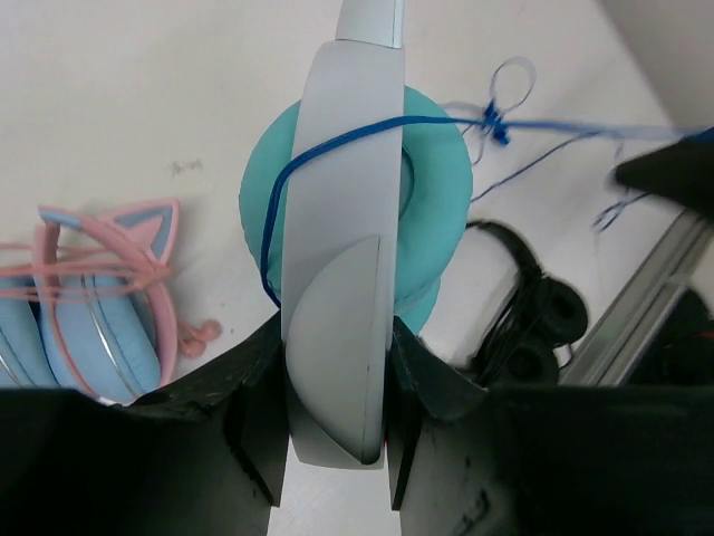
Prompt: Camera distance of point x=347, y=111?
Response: about 11.1 centimetres

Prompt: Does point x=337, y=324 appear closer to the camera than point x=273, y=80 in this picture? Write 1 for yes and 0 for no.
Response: 1

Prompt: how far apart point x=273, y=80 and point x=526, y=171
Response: about 28.4 centimetres

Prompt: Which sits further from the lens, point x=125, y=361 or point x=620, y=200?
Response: point x=620, y=200

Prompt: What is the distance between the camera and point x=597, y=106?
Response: about 53.9 centimetres

